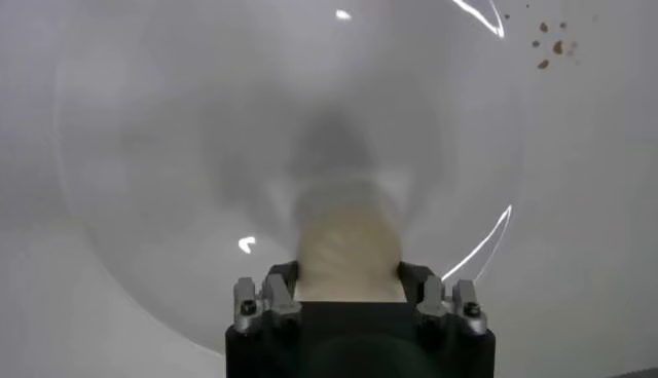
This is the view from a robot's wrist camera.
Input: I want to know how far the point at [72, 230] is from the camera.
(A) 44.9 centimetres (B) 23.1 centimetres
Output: (B) 23.1 centimetres
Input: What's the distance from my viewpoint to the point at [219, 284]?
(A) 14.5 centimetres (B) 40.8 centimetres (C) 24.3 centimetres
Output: (C) 24.3 centimetres
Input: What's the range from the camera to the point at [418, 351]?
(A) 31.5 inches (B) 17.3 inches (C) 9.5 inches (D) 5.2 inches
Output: (D) 5.2 inches
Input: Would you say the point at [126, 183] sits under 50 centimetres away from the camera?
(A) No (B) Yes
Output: (B) Yes
